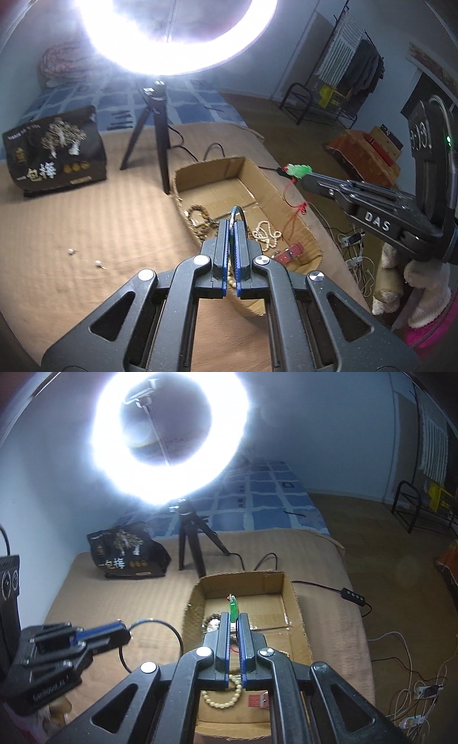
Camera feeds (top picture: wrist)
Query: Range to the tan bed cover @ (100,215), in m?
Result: The tan bed cover @ (100,215) appears at a camera distance of 0.245 m.
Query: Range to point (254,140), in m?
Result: Point (254,140) appears at a camera distance of 0.548 m.
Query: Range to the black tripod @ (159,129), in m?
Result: The black tripod @ (159,129) appears at a camera distance of 0.267 m.
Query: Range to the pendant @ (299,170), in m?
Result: The pendant @ (299,170) appears at a camera distance of 0.176 m.
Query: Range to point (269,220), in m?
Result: Point (269,220) appears at a camera distance of 0.348 m.
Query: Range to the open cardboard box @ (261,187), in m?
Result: The open cardboard box @ (261,187) appears at a camera distance of 0.353 m.
